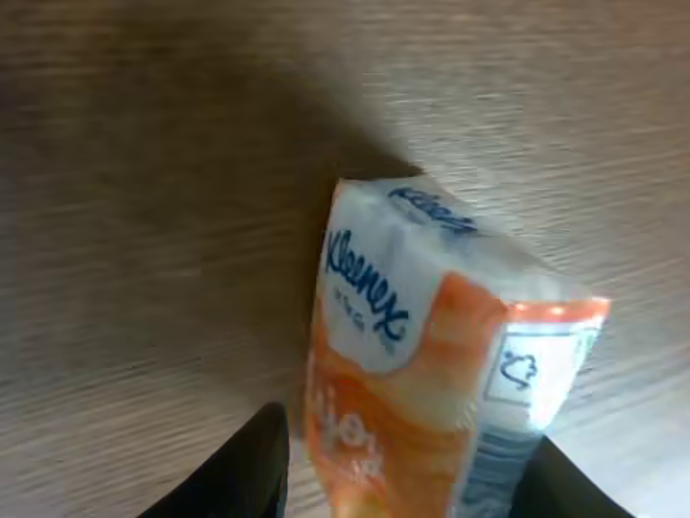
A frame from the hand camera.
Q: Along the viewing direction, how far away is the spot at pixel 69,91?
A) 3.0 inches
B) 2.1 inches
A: A) 3.0 inches
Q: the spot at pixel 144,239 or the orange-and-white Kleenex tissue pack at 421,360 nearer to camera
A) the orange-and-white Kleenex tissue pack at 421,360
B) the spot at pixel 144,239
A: A) the orange-and-white Kleenex tissue pack at 421,360
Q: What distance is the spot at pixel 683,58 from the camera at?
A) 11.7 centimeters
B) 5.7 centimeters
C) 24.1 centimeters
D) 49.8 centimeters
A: A) 11.7 centimeters
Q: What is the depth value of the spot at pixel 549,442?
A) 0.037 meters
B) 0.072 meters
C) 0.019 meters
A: B) 0.072 meters
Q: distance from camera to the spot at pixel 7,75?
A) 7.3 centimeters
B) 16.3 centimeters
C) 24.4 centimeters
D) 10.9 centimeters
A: A) 7.3 centimeters
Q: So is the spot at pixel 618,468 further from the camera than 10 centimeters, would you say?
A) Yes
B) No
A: A) Yes
